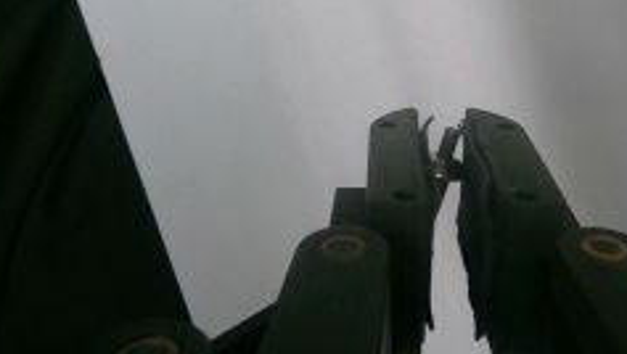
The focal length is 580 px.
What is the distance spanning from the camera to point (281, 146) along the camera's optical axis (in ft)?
0.733

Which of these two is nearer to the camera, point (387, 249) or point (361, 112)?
point (387, 249)

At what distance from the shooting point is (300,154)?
222 millimetres

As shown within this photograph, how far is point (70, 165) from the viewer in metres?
0.317

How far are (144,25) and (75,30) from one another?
100 mm

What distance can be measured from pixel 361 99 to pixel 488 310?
0.138m

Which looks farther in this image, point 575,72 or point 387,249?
point 575,72

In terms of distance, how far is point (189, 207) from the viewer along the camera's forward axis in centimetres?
23.7

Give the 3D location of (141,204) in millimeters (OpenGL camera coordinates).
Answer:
(-86, -14, -309)

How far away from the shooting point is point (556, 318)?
74 millimetres

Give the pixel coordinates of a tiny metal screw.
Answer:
(445, 149)

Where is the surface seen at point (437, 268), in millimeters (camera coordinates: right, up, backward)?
(47, -34, -211)

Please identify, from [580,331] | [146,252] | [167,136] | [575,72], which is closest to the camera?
[580,331]

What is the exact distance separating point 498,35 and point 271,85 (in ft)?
0.285

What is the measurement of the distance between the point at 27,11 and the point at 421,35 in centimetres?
21.6

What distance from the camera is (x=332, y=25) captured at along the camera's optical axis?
0.212 metres

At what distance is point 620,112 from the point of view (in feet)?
0.611

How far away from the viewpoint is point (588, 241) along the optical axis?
0.071 metres
